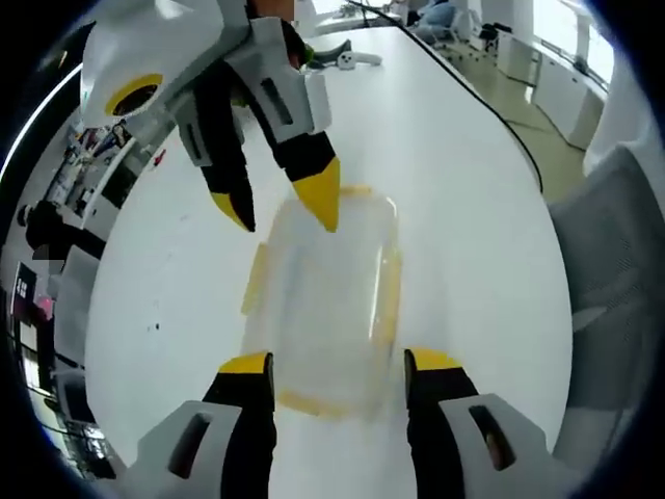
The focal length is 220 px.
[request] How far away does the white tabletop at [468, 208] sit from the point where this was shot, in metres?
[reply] 0.231m.
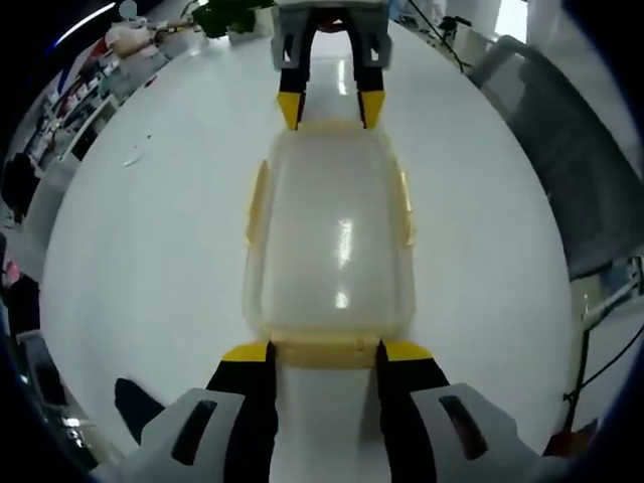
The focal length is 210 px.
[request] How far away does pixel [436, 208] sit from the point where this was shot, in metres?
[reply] 0.156m.
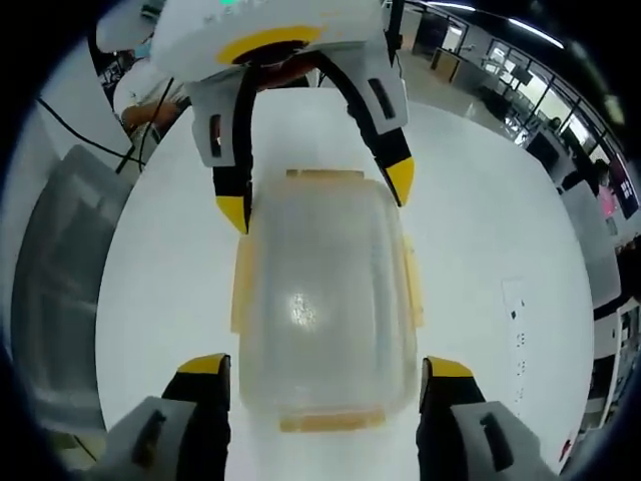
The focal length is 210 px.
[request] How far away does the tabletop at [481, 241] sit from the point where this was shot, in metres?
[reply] 0.233m.
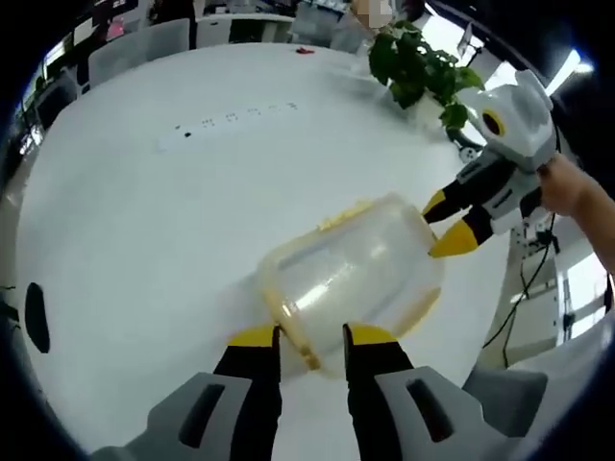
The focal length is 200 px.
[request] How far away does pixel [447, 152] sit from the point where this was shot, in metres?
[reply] 0.509m.
